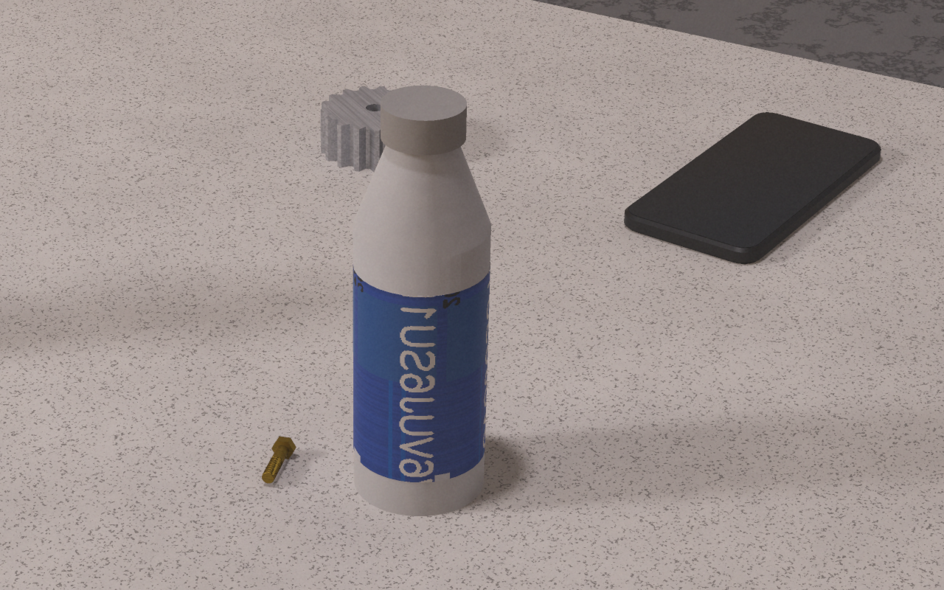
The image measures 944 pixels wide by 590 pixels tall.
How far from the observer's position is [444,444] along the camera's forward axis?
2.736 ft

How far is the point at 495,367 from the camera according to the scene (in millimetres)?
943

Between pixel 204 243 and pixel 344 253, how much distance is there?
0.210ft

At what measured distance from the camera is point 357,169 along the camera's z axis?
1.101m

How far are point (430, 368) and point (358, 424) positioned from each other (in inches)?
1.76

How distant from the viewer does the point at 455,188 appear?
796 mm

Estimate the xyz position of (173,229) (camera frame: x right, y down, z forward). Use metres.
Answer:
(-0.136, -0.030, 1.044)

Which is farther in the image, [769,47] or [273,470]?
[769,47]

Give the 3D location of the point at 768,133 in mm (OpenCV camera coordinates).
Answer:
(147, -80, 1130)

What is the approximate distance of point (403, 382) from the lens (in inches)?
32.28

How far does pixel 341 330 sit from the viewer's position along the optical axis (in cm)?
96.7

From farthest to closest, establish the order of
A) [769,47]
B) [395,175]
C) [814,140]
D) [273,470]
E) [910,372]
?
[769,47] > [814,140] > [910,372] > [273,470] > [395,175]

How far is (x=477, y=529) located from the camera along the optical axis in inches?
33.10

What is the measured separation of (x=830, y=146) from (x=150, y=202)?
33.1 centimetres

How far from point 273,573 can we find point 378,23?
516mm

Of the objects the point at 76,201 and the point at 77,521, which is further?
the point at 76,201

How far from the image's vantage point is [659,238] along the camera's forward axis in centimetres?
104.4
